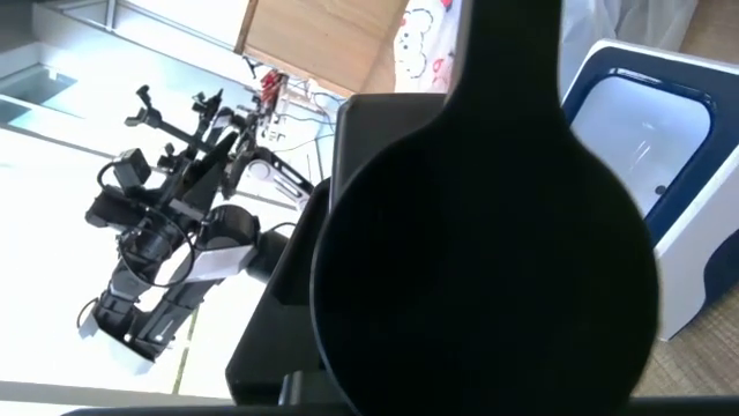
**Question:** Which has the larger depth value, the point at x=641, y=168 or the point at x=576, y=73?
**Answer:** The point at x=576, y=73 is the farther one.

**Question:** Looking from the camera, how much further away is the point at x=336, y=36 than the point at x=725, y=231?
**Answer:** I'd say 59.8 centimetres.

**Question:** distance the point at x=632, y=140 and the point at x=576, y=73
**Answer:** 6.7 centimetres or so.

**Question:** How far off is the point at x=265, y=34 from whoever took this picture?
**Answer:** I'd say 71.1 centimetres.

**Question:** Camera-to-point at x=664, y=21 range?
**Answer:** Approximately 20.9 centimetres.

